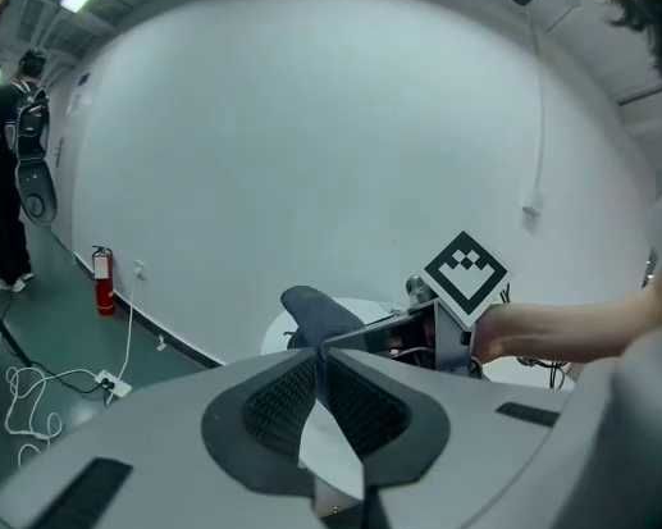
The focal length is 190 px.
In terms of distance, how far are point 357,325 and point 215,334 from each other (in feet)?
3.026

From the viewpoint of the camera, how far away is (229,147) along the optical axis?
2.099ft

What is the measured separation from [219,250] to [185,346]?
67.5 cm

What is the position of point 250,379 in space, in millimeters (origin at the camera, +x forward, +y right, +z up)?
(72, -34, -50)

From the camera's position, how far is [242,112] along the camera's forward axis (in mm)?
600

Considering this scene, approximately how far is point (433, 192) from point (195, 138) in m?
1.006

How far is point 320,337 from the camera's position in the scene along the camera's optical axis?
20.6 centimetres

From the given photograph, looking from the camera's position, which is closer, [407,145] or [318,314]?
[318,314]

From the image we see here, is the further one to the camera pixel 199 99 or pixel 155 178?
pixel 155 178

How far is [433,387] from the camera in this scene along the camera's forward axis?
0.067m

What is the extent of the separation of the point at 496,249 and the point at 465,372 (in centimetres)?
74.4

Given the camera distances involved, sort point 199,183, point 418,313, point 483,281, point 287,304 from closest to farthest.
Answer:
point 483,281 < point 418,313 < point 287,304 < point 199,183

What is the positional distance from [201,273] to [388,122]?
98.9 centimetres

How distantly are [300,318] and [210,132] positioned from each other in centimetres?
88.0

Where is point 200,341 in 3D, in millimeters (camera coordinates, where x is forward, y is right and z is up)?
(877, -689, -421)

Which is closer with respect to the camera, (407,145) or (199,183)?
(407,145)

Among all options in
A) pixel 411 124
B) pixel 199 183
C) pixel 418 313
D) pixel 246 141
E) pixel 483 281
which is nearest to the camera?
pixel 483 281

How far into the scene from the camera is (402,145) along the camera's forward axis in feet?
1.917

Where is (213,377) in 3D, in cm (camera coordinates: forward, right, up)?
(7.0, -5.0, -5.0)

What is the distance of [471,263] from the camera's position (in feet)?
0.449

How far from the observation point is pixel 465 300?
0.131 meters

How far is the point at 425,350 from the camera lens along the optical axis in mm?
155

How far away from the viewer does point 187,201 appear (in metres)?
0.710
